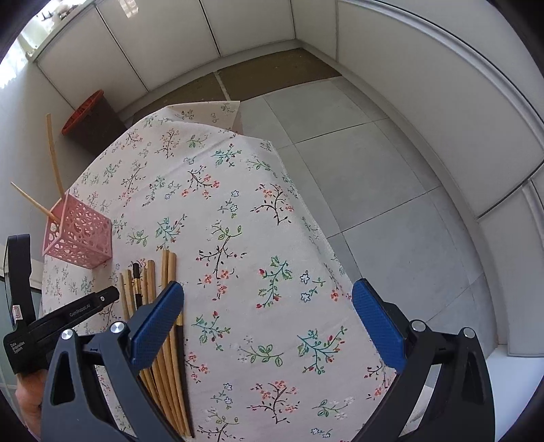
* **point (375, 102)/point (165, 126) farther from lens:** point (375, 102)
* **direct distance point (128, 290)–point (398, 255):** 53.7 cm
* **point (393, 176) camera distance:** 49.9 cm
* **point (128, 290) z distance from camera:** 22.1 cm
